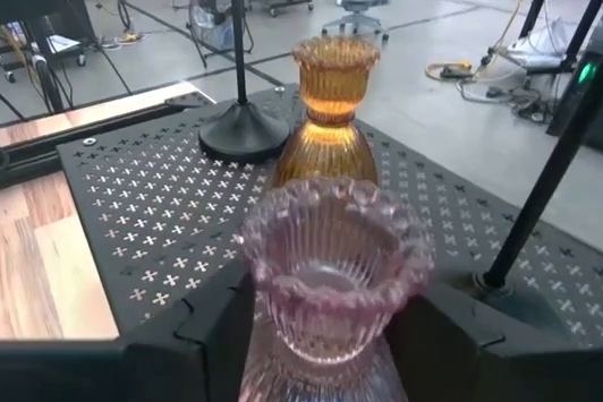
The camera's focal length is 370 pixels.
<question>need to line the fingers up with the tall thin black holder at (244, 135), which way, left or right? Tell me briefly.</question>
<answer>Should be left.</answer>
<question>please estimate depth for the tall thin black holder at (244, 135)
Tell me briefly.</question>
<answer>About 25.3 centimetres from the camera.</answer>
<question>Determine the vertical component, in the gripper camera image, of the tall thin black holder at (244, 135)'s offset from the gripper's pointing line. Tell me briefly.</question>
<answer>About 1.2 centimetres up.</answer>
